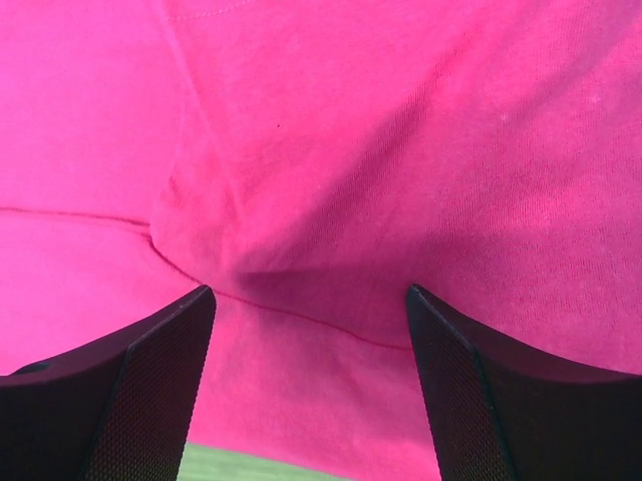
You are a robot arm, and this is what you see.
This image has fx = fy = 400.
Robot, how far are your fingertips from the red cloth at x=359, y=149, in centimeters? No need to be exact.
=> 6 centimetres
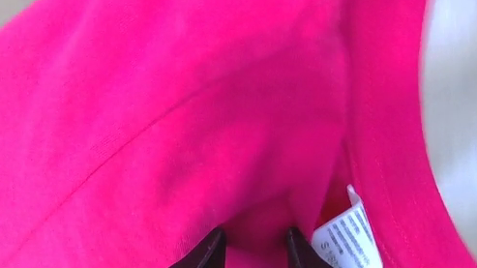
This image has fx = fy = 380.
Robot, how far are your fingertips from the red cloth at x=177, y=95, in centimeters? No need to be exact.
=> 6 centimetres
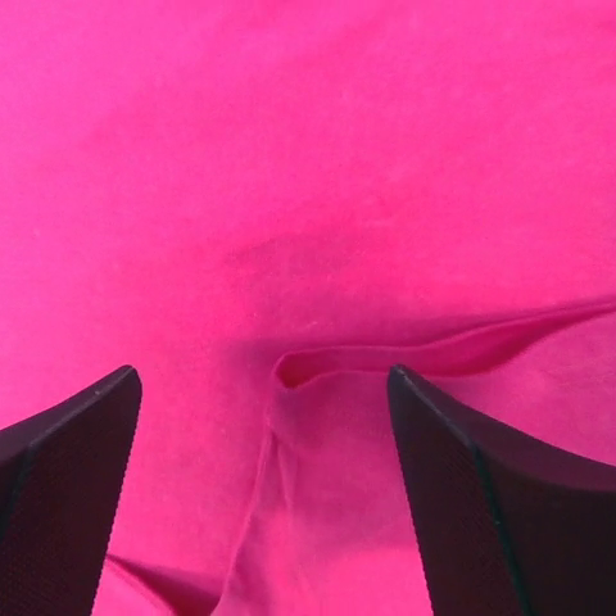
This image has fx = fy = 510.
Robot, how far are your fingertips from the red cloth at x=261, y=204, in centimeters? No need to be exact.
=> 7 centimetres
